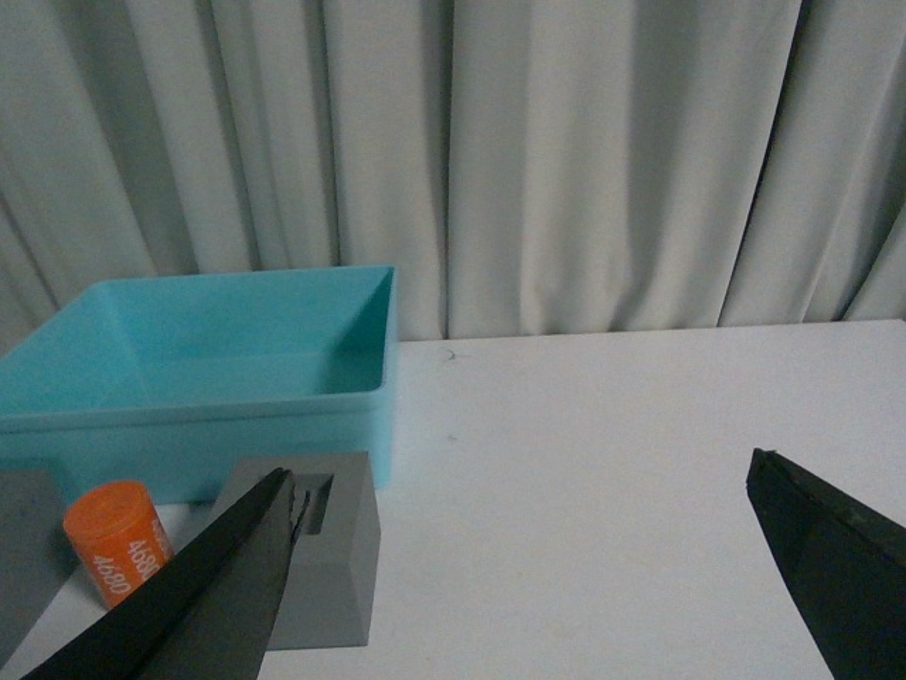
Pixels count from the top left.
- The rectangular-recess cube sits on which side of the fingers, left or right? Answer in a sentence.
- In this image, the rectangular-recess cube sits on the gripper's left.
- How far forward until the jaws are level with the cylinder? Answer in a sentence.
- Measured along the approach axis, the fingertips are short of the cylinder by 6.0 inches.
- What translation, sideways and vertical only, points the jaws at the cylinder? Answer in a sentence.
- Centering the claw on the cylinder means moving it 8.2 inches left and 7.7 inches down.
